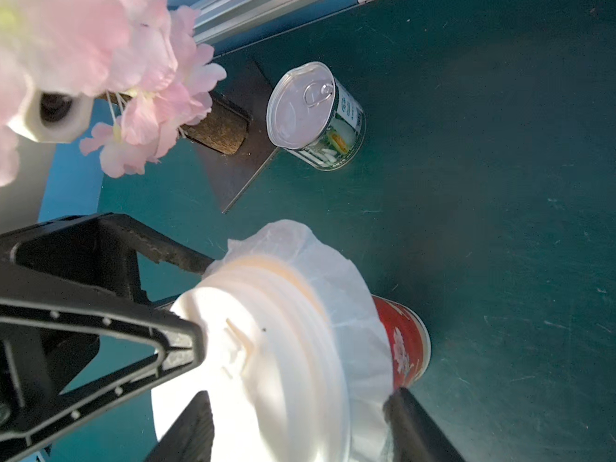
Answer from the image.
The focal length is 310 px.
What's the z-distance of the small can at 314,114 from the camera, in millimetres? 274 millimetres
